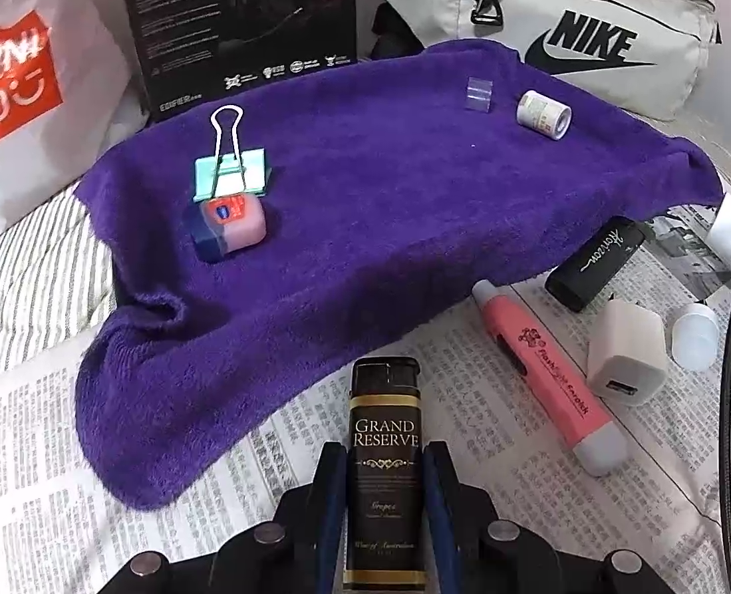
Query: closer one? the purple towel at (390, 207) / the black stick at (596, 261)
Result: The black stick.
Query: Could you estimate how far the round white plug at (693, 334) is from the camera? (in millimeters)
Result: 130 millimeters.
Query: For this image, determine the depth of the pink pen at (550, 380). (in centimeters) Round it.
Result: 13 centimeters.
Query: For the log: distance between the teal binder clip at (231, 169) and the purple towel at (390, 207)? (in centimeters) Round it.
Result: 9 centimeters.
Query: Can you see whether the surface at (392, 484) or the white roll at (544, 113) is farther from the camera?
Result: The white roll at (544, 113).
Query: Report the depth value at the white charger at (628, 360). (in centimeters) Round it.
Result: 12 centimeters.
